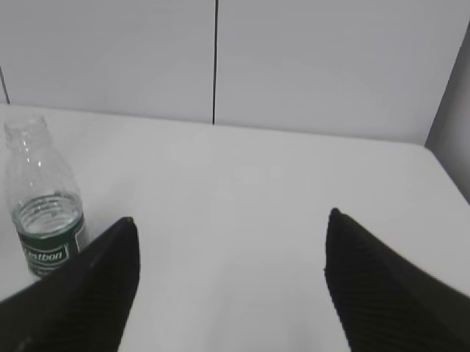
Distance from the jaw tips to the bottle along the approach axis (centimetres)? Leave out the unit.
Answer: 16.4
In this picture, the bottle is left of the gripper or right?
Answer: left
